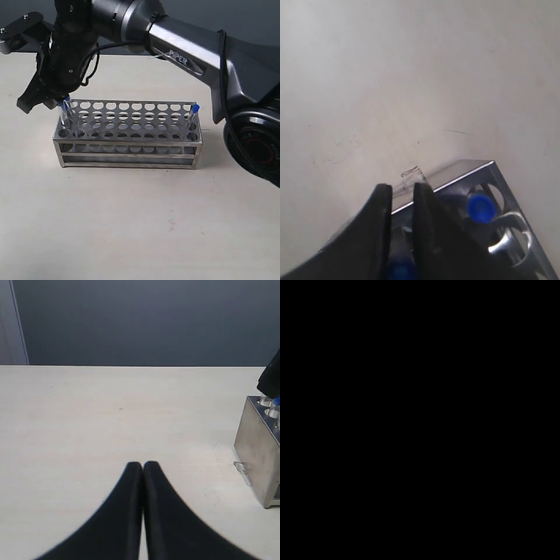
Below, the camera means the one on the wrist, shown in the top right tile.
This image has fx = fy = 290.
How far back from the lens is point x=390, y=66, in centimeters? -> 26.1 cm
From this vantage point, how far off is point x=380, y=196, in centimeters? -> 10.2 cm
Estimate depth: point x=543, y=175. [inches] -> 10.2 in
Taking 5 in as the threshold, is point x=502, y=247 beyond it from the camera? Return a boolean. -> True
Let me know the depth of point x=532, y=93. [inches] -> 10.5 in
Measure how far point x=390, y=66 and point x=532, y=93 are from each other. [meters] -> 0.131 m
